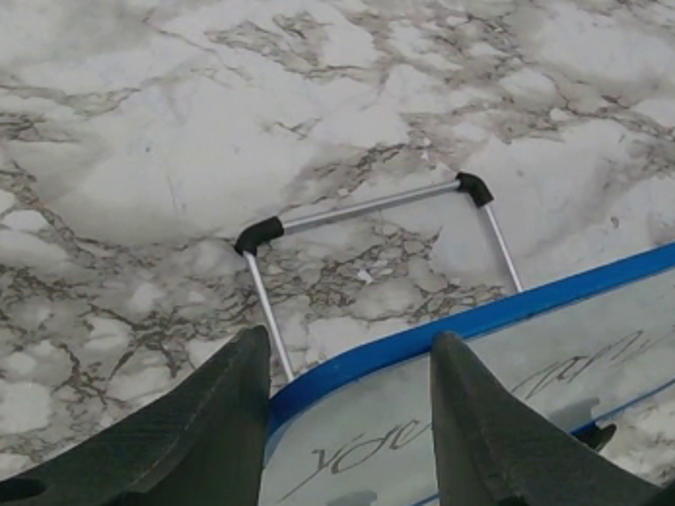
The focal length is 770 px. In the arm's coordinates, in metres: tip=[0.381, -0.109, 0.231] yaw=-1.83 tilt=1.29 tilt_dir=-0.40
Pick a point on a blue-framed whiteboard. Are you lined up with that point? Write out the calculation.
Blue-framed whiteboard: pixel (539, 345)
Spot straight below the gripper: (344, 352)
Gap right in the picture ≈ 0.063 m
Gap up in the picture ≈ 0.014 m
Picture right, in the arm's axes = (cos(yaw), sin(yaw)) = (cos(-1.83), sin(-1.83)) = (-0.256, -0.967)
Picture up, in the arm's axes = (-sin(yaw), cos(yaw)) = (0.967, -0.256)
Move = gap right × picture right + gap up × picture up = 0.063 × (-0.256, -0.967) + 0.014 × (0.967, -0.256) = (-0.003, -0.065) m
Target = tip + move = (0.381, -0.109) + (-0.003, -0.065) = (0.378, -0.174) m
Length of the move = √((-0.003)² + (-0.065)²) = 0.065 m
Lined up (within 0.02 m)? 0.065 ≥ 0.02, so no
